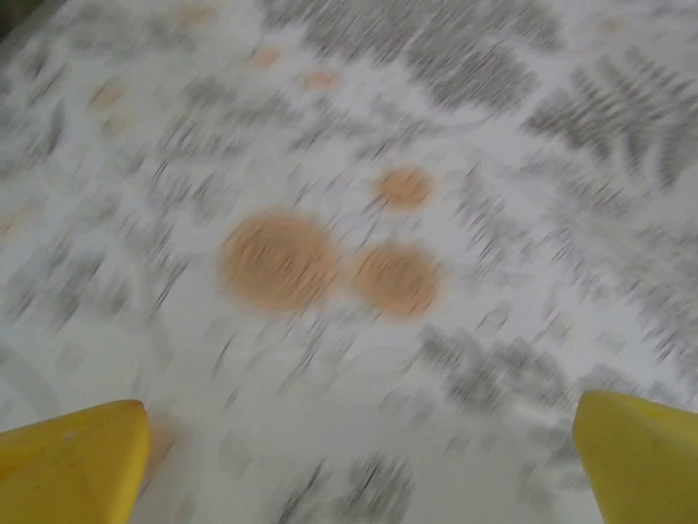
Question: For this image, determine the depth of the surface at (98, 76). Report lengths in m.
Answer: Around 0.181 metres

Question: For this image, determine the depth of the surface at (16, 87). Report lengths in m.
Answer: Around 0.175 metres

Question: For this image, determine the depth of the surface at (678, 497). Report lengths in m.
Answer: Around 0.065 metres

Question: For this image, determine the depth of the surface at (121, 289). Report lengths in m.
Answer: Around 0.138 metres

